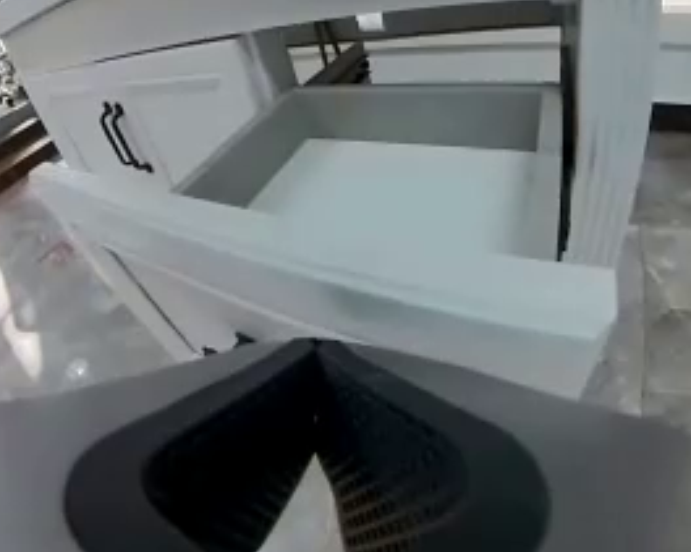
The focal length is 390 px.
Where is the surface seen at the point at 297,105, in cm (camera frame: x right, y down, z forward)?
(-5.1, -17.4, 38.1)

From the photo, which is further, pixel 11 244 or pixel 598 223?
pixel 11 244

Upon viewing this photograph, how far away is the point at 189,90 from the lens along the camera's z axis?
41.1 cm

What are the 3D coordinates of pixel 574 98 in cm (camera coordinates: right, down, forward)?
(17.5, -12.3, 25.2)

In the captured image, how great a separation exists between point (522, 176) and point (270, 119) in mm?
238

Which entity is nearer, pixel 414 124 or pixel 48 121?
pixel 414 124

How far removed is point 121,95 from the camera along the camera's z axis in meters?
0.484

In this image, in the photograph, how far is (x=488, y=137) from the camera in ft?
1.045

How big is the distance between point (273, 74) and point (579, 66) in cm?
29.8

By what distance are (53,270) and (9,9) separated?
44.37 inches

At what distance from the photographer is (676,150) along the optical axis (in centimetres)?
98.9

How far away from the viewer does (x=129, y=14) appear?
1.151ft

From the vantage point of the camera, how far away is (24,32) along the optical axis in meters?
0.479

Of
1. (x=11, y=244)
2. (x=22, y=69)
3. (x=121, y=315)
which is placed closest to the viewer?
(x=22, y=69)

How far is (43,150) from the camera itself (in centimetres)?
212.2

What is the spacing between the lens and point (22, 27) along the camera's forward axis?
0.471 meters

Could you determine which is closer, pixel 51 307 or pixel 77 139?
pixel 77 139

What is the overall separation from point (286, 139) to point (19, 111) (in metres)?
3.413

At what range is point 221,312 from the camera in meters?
0.193

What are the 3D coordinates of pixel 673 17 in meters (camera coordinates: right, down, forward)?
(0.976, -0.664, 0.788)

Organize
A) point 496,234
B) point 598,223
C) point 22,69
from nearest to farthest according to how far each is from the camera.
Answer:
point 496,234 → point 598,223 → point 22,69

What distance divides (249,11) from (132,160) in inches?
15.94

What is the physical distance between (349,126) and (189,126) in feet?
0.756
